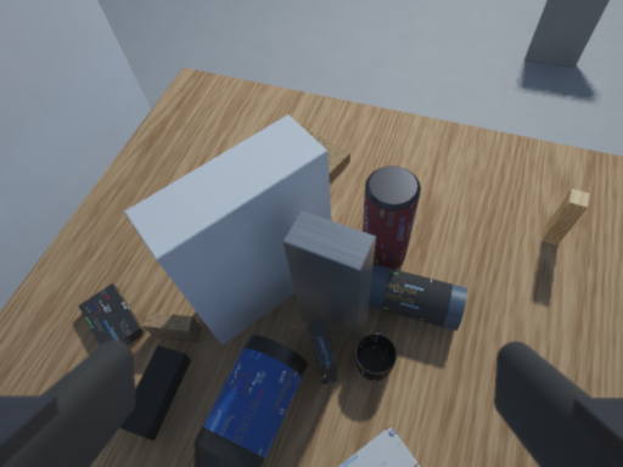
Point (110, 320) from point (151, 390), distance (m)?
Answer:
0.102 m.
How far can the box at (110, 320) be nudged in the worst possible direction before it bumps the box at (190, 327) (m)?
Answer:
0.012 m.
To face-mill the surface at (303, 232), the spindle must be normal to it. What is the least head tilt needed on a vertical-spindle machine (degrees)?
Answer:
0 deg.
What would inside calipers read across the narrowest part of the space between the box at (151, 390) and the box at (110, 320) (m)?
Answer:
0.034 m.
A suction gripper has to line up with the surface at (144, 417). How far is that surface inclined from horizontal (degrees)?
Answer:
0 deg.
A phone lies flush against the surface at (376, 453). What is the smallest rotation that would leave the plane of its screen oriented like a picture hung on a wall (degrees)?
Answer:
90 deg.
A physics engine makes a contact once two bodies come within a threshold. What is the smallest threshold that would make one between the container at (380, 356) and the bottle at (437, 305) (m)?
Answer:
0.032 m.
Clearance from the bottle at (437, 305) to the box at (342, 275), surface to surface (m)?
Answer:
0.006 m.
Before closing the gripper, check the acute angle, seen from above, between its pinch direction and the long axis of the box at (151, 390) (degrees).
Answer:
72 deg.
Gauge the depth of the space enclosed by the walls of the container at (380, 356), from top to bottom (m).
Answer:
0.033 m.
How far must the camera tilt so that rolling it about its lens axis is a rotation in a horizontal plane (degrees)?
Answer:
32 deg.
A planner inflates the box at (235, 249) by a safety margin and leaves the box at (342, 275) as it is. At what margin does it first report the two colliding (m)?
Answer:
0.018 m.
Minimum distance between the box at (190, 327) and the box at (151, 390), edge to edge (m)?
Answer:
0.013 m.
